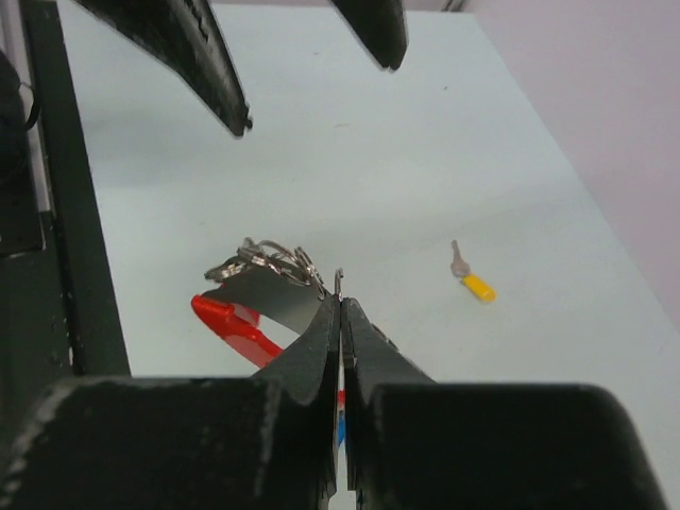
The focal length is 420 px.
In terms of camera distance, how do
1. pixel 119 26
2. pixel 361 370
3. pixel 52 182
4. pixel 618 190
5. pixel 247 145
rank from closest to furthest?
pixel 361 370 → pixel 119 26 → pixel 52 182 → pixel 247 145 → pixel 618 190

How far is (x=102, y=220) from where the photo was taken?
42.0cm

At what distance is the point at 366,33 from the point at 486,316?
1.398 feet

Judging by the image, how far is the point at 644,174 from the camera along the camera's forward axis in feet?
1.944

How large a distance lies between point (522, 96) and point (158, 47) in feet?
2.421

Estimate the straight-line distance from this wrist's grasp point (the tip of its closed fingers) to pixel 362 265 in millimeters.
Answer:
336

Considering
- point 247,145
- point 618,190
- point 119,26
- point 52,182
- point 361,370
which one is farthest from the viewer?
point 618,190

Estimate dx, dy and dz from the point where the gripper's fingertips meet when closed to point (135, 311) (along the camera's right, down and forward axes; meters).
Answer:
(-0.198, 0.035, 0.242)

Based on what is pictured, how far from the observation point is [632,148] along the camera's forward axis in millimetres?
600

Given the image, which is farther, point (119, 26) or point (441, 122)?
point (441, 122)

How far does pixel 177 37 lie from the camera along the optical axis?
11.0 cm

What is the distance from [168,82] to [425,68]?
399 mm

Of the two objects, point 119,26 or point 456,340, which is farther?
point 456,340

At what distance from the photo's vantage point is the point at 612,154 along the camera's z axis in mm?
626

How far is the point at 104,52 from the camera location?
509 mm

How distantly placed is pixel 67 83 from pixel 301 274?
0.491m

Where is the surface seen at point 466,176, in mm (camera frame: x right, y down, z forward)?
(176, -116, 598)

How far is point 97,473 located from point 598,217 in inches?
29.42

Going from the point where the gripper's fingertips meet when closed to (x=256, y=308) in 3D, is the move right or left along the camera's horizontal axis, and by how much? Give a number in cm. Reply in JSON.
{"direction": "left", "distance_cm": 3.3}

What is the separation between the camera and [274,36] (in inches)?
23.82

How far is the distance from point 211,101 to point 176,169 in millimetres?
386

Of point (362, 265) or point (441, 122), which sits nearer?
point (362, 265)

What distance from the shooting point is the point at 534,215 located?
60.7cm

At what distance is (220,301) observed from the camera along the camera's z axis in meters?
0.164

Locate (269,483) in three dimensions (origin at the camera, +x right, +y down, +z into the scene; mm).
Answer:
(-7, 19, 35)

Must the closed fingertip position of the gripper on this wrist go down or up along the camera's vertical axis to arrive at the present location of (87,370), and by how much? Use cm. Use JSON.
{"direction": "down", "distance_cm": 8.2}

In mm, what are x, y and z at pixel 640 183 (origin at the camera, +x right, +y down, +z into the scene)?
(432, -108, 601)
